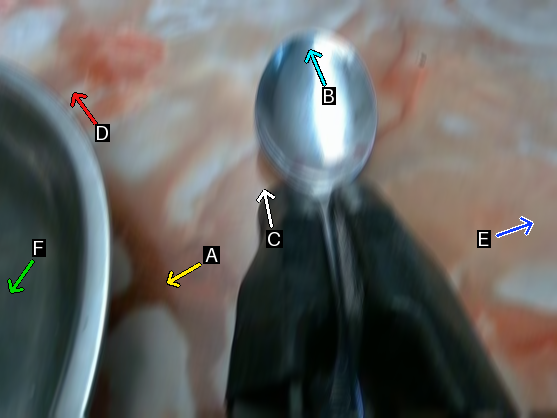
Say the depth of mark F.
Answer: 3.8 inches
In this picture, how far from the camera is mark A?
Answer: 3.9 inches
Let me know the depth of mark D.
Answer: 5.7 inches
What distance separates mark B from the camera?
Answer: 5.1 inches
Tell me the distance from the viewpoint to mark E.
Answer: 4.4 inches
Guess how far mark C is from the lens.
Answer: 4.6 inches
